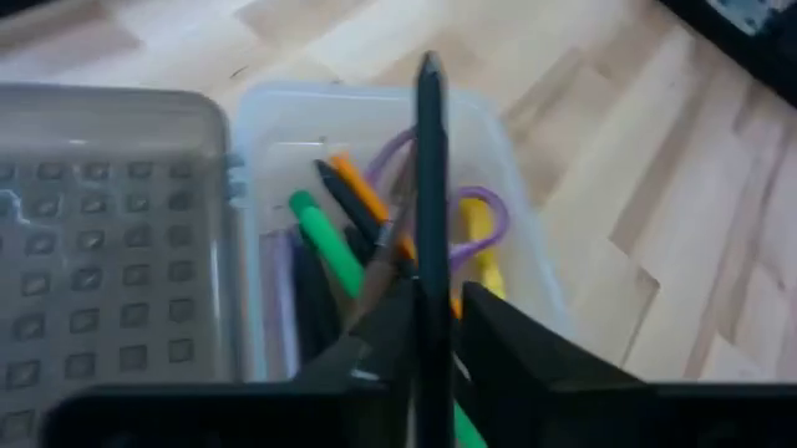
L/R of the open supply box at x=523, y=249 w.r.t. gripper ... right
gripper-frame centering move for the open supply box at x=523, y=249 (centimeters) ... right: 5.9; down: 3.5
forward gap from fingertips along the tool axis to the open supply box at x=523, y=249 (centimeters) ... 11.6
